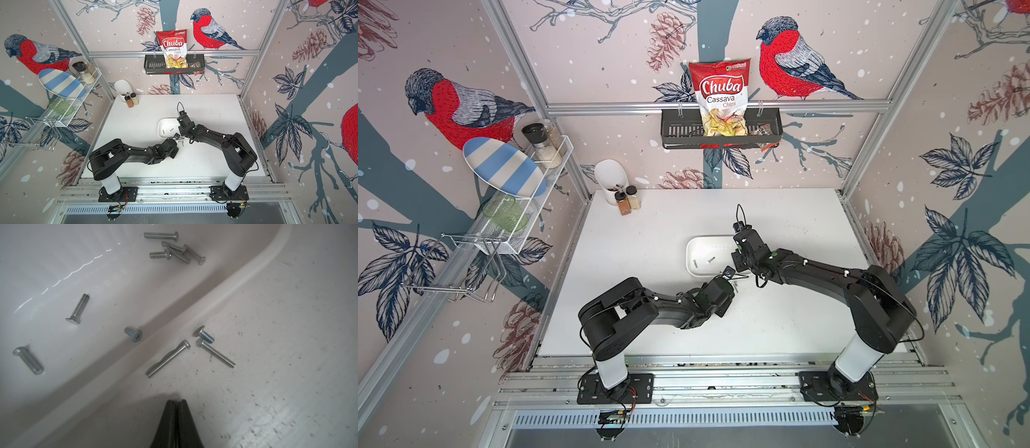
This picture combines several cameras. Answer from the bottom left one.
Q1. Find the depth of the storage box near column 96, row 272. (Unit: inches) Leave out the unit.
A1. 5.7

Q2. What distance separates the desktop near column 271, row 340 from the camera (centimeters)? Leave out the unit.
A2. 10.9

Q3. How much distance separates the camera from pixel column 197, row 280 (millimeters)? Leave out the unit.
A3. 131

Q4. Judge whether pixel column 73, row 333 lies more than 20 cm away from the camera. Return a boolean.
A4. false

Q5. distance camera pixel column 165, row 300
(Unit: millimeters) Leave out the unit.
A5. 128

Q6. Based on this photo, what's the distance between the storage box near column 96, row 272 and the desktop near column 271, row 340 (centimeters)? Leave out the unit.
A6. 19.3

